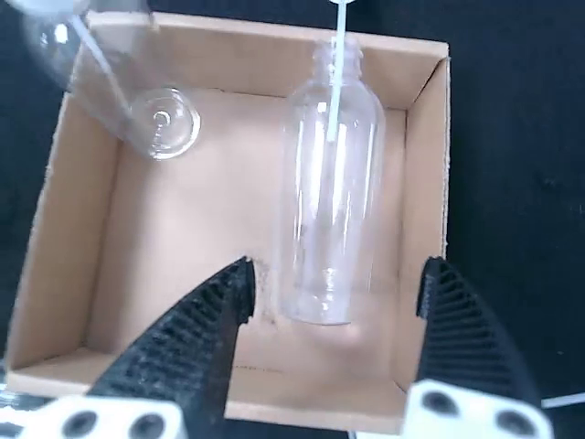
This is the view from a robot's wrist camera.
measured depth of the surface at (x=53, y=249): 0.18 meters.
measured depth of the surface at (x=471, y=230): 0.21 meters.
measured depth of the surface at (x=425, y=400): 0.08 meters.
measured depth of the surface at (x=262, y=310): 0.21 meters.
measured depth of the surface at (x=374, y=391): 0.19 meters.
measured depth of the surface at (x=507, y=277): 0.21 meters.
